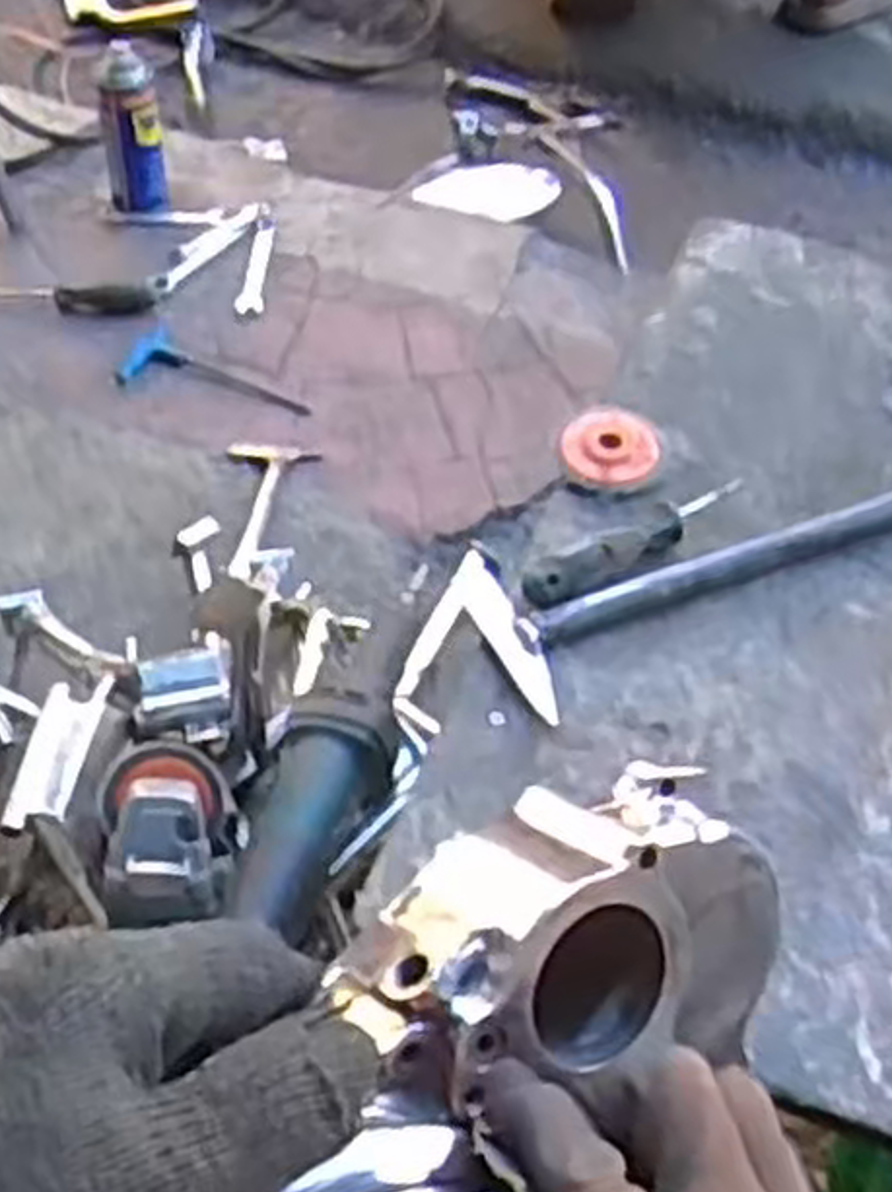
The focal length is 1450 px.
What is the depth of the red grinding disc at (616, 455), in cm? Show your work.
Endpoints: (557, 450), (663, 450)
Real size ~ 6.7 cm
Size in the image = 663 - 557 = 106 px
Depth = focal length * real size / size in the image = 1450 * 6.7 / 106 = 91.7 cm
